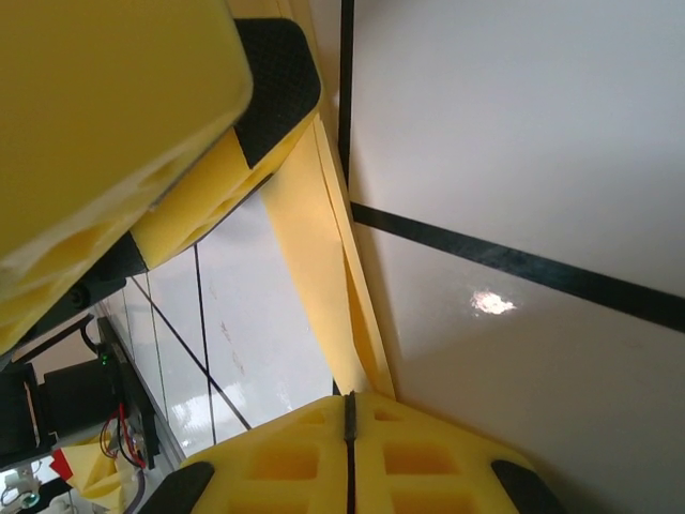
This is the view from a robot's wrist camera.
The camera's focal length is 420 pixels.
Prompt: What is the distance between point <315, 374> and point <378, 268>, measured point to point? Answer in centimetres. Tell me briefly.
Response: They're about 4.5cm apart.

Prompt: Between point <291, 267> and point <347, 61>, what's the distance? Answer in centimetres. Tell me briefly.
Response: Somewhere around 5.1cm.

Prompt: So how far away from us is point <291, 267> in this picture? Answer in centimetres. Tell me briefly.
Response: That's 11.1cm.

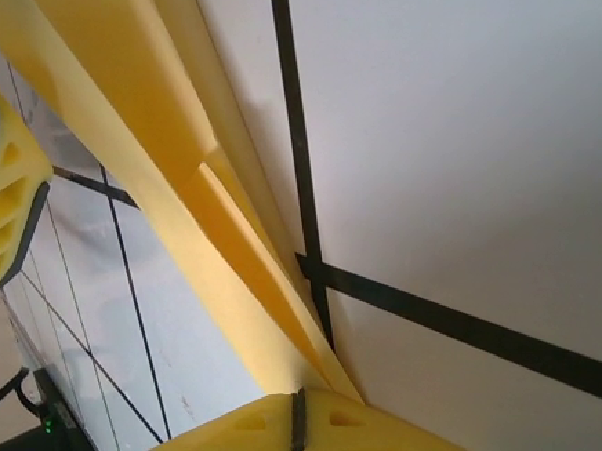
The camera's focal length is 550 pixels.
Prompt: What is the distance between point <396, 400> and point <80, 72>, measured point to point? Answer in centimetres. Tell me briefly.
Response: They're about 7.3cm apart.

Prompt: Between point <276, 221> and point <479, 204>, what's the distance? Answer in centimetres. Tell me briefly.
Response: Somewhere around 3.7cm.

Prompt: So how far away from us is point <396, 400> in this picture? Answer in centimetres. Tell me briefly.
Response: That's 7.8cm.

